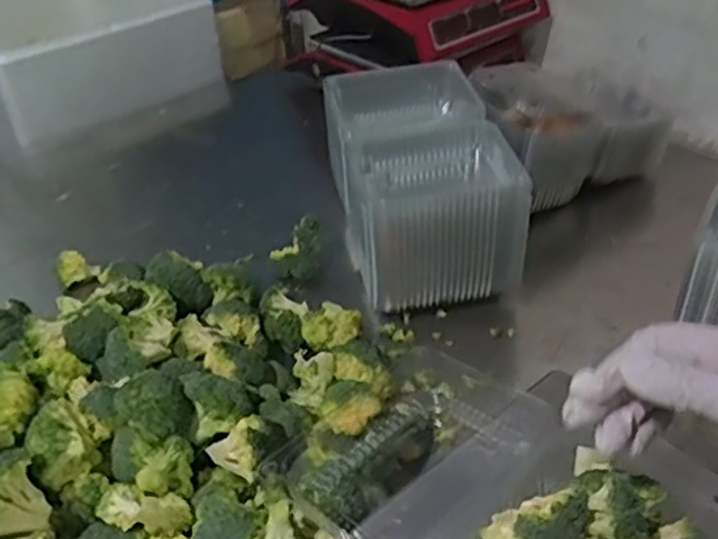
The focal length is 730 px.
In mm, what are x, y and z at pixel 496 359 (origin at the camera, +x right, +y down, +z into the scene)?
(146, 95, 767)

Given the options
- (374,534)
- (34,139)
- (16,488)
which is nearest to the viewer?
(374,534)

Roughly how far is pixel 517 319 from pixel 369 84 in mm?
355

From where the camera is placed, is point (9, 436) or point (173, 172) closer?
point (9, 436)

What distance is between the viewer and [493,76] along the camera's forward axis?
0.963 meters

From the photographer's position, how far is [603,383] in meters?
0.355

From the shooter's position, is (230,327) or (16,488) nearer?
(16,488)

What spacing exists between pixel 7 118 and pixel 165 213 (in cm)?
41.9

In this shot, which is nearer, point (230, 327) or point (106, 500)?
point (106, 500)

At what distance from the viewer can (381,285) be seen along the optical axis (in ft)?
2.601

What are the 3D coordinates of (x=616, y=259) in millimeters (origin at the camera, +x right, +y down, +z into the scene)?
(327, -12, 903)

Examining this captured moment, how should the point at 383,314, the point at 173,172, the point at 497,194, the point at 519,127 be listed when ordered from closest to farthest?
the point at 497,194 → the point at 383,314 → the point at 519,127 → the point at 173,172

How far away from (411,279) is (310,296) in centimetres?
14.2

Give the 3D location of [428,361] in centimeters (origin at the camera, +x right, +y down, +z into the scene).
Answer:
(7.3, 9.7, 76.2)

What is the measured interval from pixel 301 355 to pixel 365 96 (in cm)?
36.6

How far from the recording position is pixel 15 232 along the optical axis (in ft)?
3.257

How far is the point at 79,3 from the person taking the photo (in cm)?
172.7

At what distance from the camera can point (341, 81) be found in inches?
36.36

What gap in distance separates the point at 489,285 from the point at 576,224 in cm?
21.4

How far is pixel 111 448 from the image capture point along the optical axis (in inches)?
24.35

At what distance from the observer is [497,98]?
924 millimetres

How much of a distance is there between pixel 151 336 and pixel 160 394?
122mm

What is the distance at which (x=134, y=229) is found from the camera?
1.001 metres
